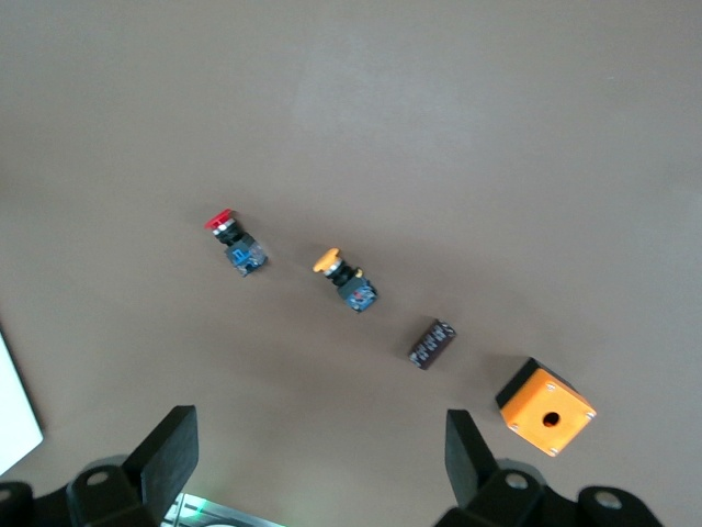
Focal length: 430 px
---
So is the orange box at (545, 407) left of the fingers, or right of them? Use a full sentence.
Relative to the end effector, the orange box at (545, 407) falls on the right.

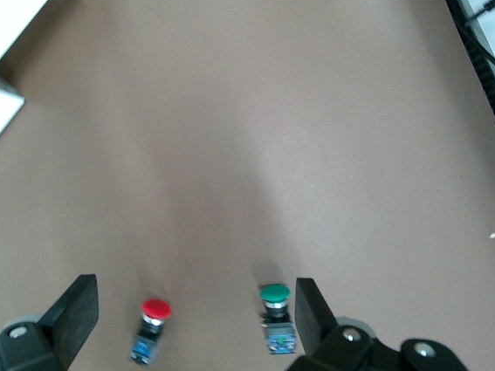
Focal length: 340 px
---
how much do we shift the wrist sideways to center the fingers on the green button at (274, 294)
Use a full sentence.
The lateral move that lines the hand up with the green button at (274, 294) is 3.1 inches right.

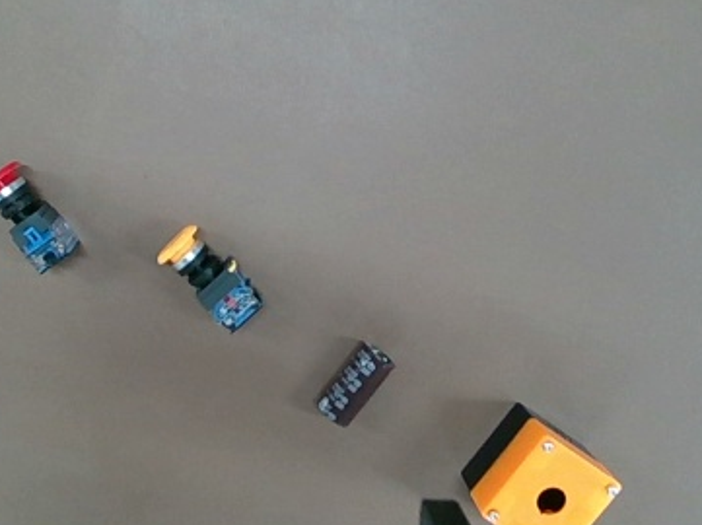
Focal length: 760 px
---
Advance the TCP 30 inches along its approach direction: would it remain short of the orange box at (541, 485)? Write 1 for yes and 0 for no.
0

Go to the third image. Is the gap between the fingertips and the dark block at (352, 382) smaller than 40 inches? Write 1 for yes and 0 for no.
1

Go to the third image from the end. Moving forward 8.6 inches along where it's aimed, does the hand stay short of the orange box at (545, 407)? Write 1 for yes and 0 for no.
1

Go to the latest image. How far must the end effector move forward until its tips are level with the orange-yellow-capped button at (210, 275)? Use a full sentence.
Along the gripper's pointing direction, the orange-yellow-capped button at (210, 275) lies ahead of the fingertips by 15.4 inches.

